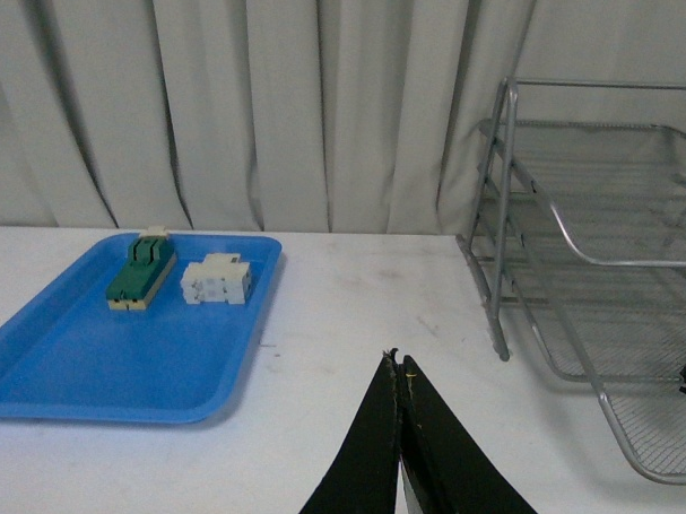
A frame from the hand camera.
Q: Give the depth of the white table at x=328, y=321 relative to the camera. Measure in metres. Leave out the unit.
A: 0.537
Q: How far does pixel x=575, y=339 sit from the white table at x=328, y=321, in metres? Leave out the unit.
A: 0.275
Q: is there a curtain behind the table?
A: Yes, there is.
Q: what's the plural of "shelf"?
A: The plural of "shelf" is "shelves".
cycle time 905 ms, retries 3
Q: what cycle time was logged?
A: 905 ms
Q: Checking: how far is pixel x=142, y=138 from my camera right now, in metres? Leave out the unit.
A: 0.643
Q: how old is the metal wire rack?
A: Can't tell the rack's age from a photo.
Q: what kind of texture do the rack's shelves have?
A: Fine wire mesh
